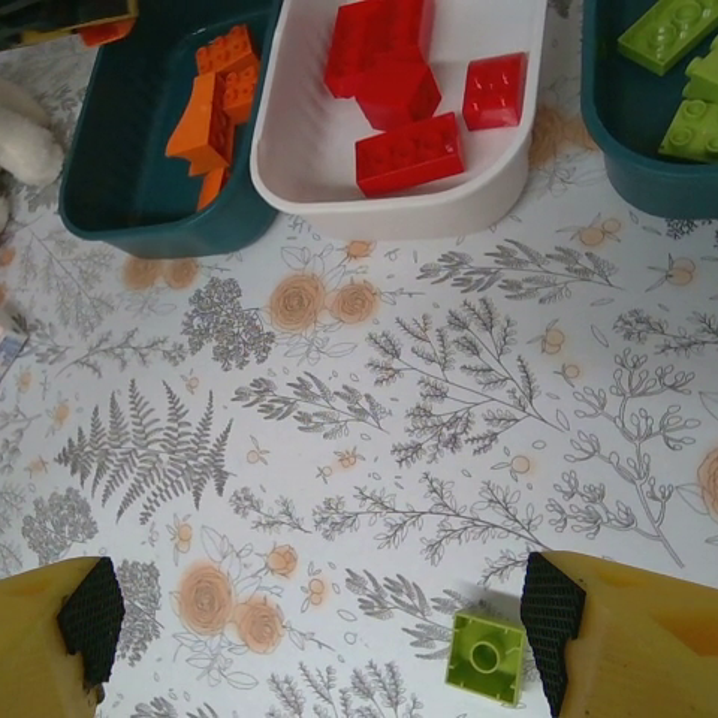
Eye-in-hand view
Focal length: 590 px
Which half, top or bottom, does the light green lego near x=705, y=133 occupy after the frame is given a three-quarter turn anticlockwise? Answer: bottom
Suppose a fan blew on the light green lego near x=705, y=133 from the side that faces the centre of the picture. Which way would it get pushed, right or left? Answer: right
